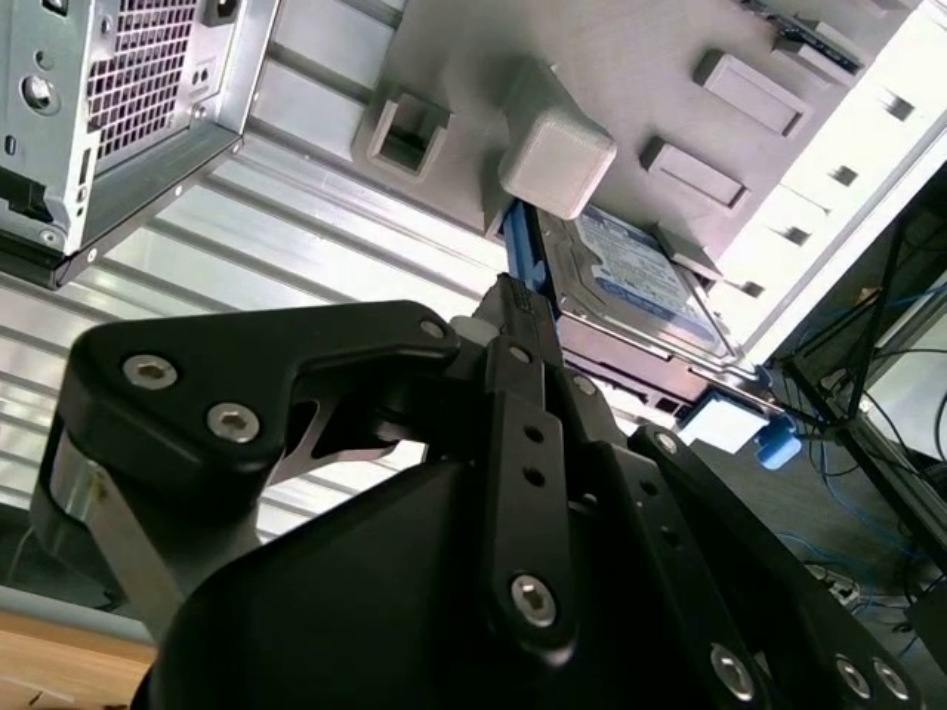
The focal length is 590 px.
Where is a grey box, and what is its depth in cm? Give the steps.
Location: (731, 80)
Endpoints: (703, 62), (802, 125)
Size in pixels = sqrt((802 - 703)^2 + (125 - 62)^2) = 117 px
Real size ≈ 6.0 cm
Distance = focal length * real size / size in pixels = 590 * 6.0 / 117 = 30.3 cm
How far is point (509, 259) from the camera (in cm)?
25.6
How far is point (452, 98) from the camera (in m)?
0.30
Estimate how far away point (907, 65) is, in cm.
29.2
